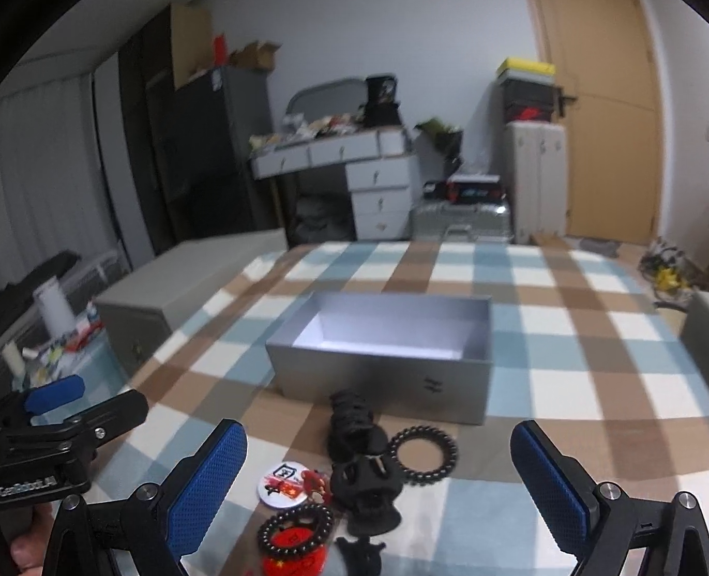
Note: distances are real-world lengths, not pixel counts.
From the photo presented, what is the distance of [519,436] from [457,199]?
1412 mm

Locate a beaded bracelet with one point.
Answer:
(295, 528)

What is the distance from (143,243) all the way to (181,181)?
0.934 metres

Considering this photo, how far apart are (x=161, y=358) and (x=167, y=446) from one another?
18.1cm

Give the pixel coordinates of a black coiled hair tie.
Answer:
[423, 454]

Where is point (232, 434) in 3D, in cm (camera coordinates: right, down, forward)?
(-4.3, 4.9, 9.6)

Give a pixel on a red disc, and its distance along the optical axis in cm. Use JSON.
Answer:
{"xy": [295, 565], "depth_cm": 12.6}

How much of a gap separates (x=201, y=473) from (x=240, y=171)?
6.892 ft

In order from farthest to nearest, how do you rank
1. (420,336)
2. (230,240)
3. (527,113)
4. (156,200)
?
(156,200)
(527,113)
(230,240)
(420,336)

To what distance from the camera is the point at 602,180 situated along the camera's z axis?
1.566m

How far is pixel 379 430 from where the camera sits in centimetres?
19.7

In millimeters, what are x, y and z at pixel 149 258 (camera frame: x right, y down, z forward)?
(-2003, -348, 2644)

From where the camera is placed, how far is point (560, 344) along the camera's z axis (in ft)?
0.937

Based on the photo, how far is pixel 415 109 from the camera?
5.980 ft

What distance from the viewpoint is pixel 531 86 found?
1218mm

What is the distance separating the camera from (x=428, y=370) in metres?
0.213

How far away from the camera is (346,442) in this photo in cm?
19.3

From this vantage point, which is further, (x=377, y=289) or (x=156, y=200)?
(x=156, y=200)

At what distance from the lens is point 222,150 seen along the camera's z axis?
183.2 centimetres

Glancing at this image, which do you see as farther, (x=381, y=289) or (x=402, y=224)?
(x=402, y=224)
